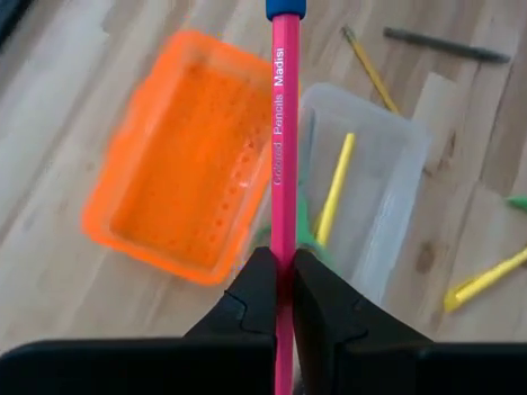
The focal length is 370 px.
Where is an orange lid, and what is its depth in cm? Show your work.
Pixel: (171, 207)
Endpoints: (150, 262), (235, 48)
Span in pixels = √((235 - 150)² + (262 - 48)²) = 230 px
Real span ≈ 21.7 cm
Distance = focal length × real span / span in pixels = 370 × 21.7 / 230 = 34.9 cm
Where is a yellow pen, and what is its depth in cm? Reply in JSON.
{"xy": [467, 290], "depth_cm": 36.1}
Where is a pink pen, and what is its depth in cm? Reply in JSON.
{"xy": [284, 50], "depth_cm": 9.2}
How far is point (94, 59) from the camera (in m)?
0.36
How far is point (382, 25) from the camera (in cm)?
41.2
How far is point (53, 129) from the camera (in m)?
0.35
